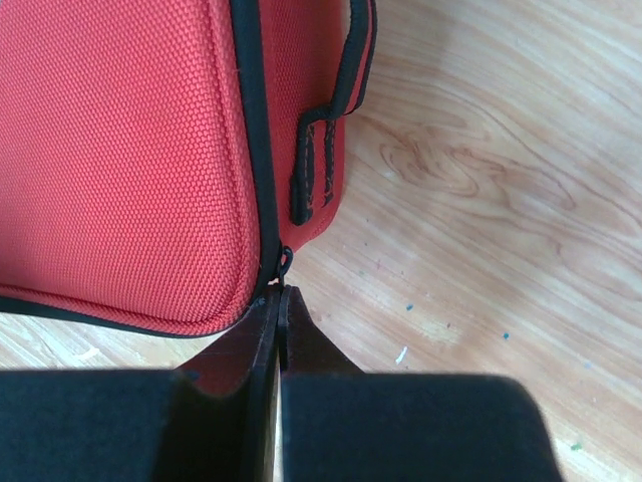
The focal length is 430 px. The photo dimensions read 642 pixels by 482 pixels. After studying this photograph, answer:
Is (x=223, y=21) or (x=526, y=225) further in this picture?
(x=526, y=225)

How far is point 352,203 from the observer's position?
210 millimetres

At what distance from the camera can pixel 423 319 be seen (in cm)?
21.8

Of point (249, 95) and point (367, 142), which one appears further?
point (367, 142)

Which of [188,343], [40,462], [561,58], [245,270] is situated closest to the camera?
[40,462]

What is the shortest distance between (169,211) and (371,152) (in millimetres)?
100

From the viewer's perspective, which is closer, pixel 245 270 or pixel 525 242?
pixel 245 270

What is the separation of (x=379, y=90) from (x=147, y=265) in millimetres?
120

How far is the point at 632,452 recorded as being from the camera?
20.5 cm

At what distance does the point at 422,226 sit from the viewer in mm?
203

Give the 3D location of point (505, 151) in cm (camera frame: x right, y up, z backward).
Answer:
(7.6, 3.7, -18.0)

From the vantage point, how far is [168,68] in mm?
120

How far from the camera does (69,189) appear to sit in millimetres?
152

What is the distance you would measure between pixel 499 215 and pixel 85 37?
0.556 ft

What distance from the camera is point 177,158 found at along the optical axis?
0.13 m

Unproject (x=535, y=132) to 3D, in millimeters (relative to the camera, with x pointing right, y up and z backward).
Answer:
(85, 43, -174)

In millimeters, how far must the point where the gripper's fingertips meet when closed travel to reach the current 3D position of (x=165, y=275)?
41

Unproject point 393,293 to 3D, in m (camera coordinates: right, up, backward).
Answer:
(0.036, -0.026, -0.219)

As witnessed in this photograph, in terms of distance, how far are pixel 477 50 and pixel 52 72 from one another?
6.13 inches

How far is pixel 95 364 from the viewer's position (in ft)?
1.06

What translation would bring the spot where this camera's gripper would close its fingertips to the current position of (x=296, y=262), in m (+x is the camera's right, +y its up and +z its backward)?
(0.000, 0.007, -0.084)

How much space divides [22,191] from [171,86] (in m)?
0.09

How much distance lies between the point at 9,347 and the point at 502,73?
419mm

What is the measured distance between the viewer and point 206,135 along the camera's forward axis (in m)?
0.12

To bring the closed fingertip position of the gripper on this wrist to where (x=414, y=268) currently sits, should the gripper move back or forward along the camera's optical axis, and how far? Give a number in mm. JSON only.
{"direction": "forward", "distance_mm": 62}

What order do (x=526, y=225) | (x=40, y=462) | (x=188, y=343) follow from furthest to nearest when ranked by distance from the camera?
(x=188, y=343) → (x=526, y=225) → (x=40, y=462)

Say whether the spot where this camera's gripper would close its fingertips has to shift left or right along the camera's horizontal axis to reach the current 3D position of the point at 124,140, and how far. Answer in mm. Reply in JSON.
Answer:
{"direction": "left", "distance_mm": 49}
